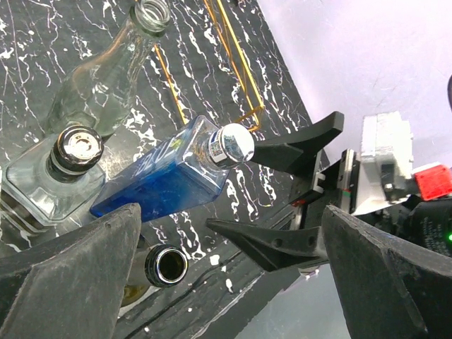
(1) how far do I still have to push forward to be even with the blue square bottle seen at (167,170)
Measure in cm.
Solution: 9.0 cm or so.
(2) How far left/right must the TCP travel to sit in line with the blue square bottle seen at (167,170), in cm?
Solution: About 5.6 cm to the left, I think.
